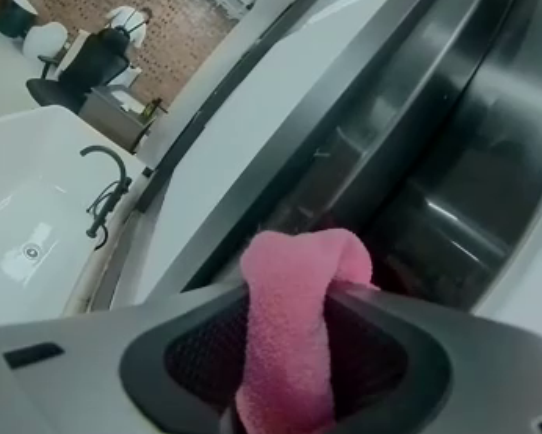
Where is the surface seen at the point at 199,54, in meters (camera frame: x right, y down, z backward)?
(-1.259, -2.669, -3.315)

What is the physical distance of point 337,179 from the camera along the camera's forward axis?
0.424ft

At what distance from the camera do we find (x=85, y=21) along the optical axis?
2.500m

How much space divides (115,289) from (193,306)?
1399mm

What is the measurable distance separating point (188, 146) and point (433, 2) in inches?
73.02

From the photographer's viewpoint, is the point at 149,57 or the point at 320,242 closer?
the point at 320,242

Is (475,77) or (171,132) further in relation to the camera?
(171,132)

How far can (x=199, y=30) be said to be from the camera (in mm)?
3112

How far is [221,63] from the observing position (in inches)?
91.28

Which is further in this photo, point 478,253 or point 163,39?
point 163,39

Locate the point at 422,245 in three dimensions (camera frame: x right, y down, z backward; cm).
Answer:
(7.8, 1.7, -11.2)

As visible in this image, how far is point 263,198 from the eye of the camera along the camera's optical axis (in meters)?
0.163

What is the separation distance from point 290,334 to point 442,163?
12.2 cm

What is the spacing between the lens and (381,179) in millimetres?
127

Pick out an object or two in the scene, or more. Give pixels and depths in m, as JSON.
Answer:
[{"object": "cloth", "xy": [295, 340], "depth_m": 0.104}]

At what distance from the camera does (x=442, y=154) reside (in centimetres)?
11.7

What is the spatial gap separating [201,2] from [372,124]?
4539 mm

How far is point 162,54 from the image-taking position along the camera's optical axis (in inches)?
125.11
